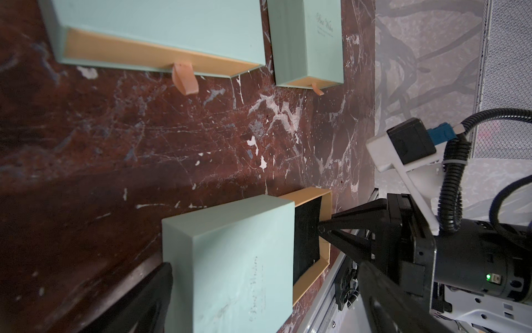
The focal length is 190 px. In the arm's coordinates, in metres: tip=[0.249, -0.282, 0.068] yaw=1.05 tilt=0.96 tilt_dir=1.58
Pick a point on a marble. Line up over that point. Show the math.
Marble: at (120, 154)
Spot straight below the gripper: (245, 261)
Error right in the image ≈ -0.045 m
Error up in the image ≈ 0.056 m
Image right, in the arm's axes = (cos(yaw), sin(yaw)) = (cos(1.05), sin(1.05)) = (0.498, 0.867)
Image up, in the arm's axes = (-sin(yaw), cos(yaw)) = (-0.867, 0.498)
Move = error right * image right + error up * image up = -0.045 * (0.498, 0.867) + 0.056 * (-0.867, 0.498) = (-0.071, -0.011) m
Goal = tip + move = (0.249, -0.282) + (-0.071, -0.011) = (0.178, -0.293) m
Length of the move = sqrt((-0.071)^2 + (-0.011)^2) = 0.072 m
Already lined up (within 0.02 m)? 0.072 >= 0.02, so no
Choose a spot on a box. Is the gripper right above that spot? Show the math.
Box: at (305, 22)
Spot straight below the gripper: (245, 261)
Error right in the image ≈ 0.071 m
Error up in the image ≈ 0.157 m
Image right, in the arm's axes = (cos(yaw), sin(yaw)) = (cos(1.05), sin(1.05)) = (0.498, 0.867)
Image up, in the arm's axes = (-sin(yaw), cos(yaw)) = (-0.867, 0.498)
Move = error right * image right + error up * image up = 0.071 * (0.498, 0.867) + 0.157 * (-0.867, 0.498) = (-0.101, 0.140) m
Goal = tip + move = (0.249, -0.282) + (-0.101, 0.140) = (0.148, -0.142) m
Length of the move = sqrt((-0.101)^2 + 0.140^2) = 0.173 m
Lined up (within 0.02 m)? 0.173 >= 0.02, so no
